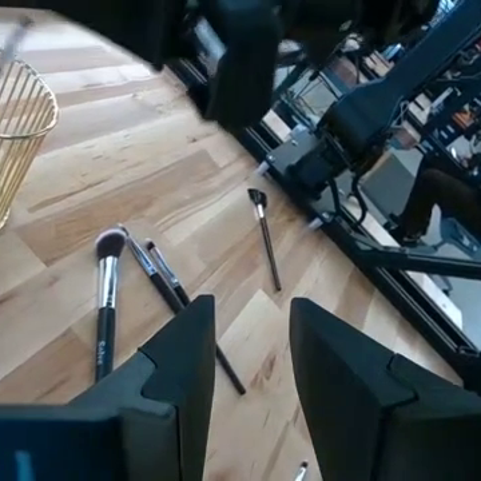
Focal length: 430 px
How far do I need to slide sideways to line up with the thin dark brush handle at (106, 328) (cm)? Answer: left 9.1 cm
Sideways move to line up with the thicker brush at (18, 38), please. In cm, please. Answer: left 21.3 cm
Forward distance along the gripper's pointing direction, fingertips to the thin dark brush handle at (106, 328) (cm)? Answer: 16.9 cm
Self-check: in my camera frame, up or down to aim at the thicker brush at (18, 38)? Answer: up
